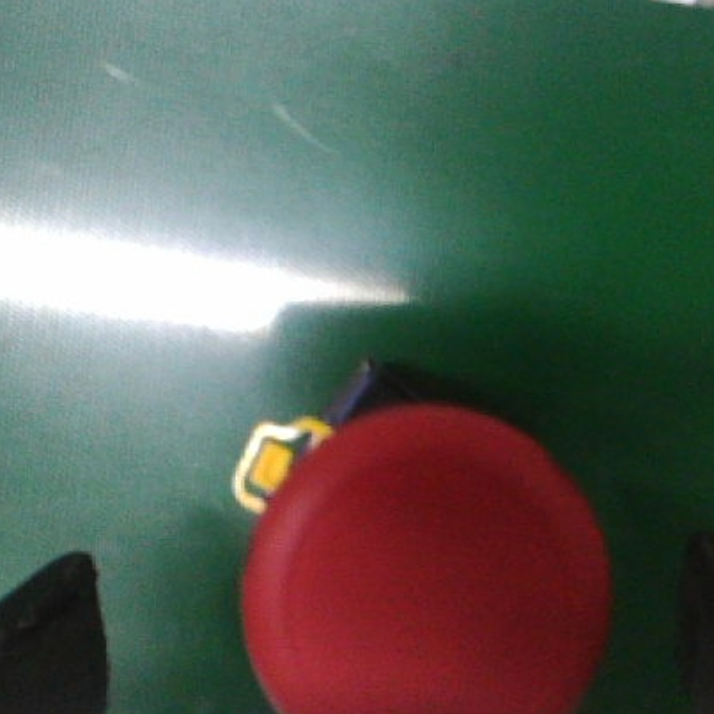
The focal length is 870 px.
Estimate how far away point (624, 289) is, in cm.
16.4
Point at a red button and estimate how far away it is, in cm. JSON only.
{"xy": [427, 576], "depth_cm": 10.1}
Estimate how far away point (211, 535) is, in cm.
16.5
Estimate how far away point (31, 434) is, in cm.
16.4
